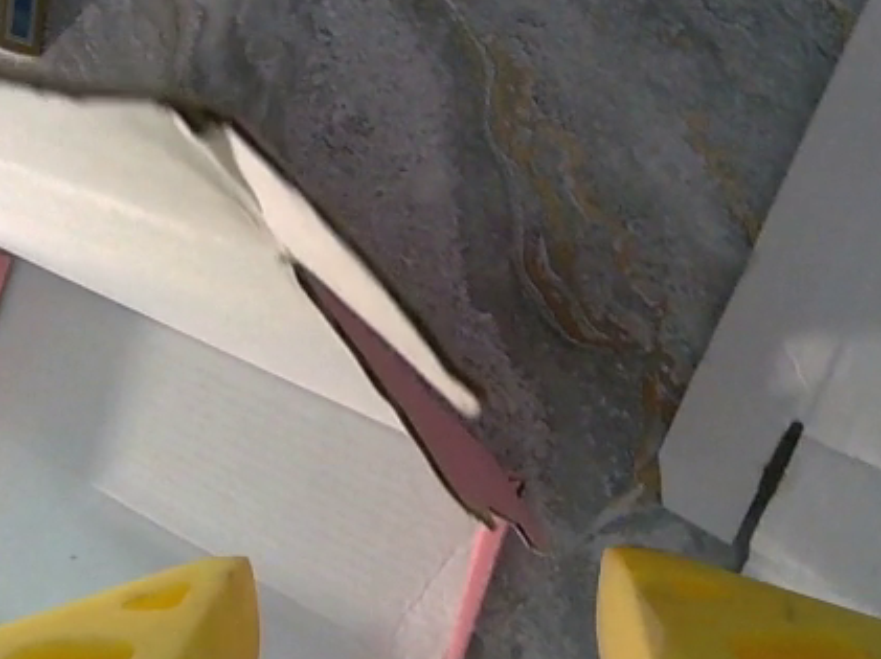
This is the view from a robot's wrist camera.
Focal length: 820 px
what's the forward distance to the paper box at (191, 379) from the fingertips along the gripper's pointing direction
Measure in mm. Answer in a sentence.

Along where the gripper points, the separation between its tips and the paper box at (191, 379) is 151 mm.

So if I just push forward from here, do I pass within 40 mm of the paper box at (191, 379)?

no

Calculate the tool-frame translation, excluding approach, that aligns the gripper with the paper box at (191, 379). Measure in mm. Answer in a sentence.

To line the gripper up with the paper box at (191, 379) in its own frame, it should move 72 mm left and 66 mm down.

